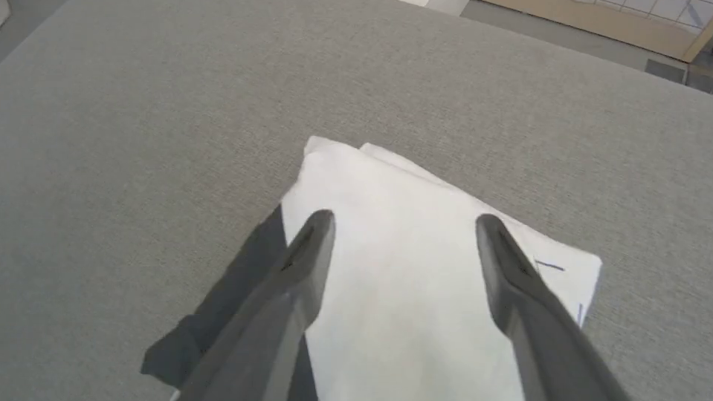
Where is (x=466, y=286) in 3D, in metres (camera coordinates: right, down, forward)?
(0.059, 0.046, 0.191)

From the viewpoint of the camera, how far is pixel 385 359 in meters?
0.188

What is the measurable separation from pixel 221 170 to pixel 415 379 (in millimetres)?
189

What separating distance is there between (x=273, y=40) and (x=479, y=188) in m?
0.224

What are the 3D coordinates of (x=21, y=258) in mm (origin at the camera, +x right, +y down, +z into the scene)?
(-240, 41, 275)

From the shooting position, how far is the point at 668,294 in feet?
0.598

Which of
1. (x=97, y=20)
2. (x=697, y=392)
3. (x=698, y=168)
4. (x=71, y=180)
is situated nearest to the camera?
(x=697, y=392)

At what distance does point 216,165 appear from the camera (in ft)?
0.891

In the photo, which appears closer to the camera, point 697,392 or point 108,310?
point 697,392

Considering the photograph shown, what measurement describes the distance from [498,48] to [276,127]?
18.8 cm

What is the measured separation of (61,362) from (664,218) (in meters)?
0.378

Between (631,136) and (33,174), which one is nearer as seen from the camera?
(631,136)

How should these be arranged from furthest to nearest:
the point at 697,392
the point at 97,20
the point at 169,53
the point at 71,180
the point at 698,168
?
the point at 97,20
the point at 169,53
the point at 71,180
the point at 698,168
the point at 697,392

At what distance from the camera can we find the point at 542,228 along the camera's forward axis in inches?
8.24

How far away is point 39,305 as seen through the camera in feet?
0.841

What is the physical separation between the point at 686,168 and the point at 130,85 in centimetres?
43.4

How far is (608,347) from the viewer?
176 mm

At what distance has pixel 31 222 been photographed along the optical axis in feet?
0.938

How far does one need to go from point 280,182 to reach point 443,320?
139 mm

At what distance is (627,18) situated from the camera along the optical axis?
0.634 meters

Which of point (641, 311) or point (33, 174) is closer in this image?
point (641, 311)

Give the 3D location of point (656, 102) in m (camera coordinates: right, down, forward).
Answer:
(0.215, -0.070, 0.238)

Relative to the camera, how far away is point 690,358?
16.9 cm
